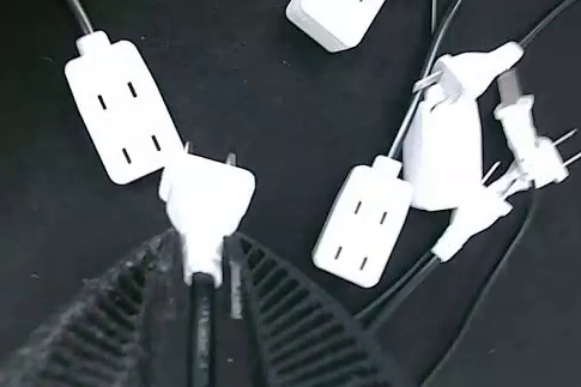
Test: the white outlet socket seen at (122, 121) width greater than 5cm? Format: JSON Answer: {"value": false}
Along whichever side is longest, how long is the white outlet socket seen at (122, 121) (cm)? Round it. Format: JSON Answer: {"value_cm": 6}
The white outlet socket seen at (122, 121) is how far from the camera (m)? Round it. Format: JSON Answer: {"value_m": 0.20}
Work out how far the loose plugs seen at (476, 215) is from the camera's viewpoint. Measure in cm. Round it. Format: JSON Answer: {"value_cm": 26}
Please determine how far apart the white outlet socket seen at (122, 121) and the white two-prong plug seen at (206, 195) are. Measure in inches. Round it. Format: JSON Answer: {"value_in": 3}
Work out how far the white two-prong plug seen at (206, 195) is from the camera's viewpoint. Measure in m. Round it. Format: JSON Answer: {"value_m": 0.14}
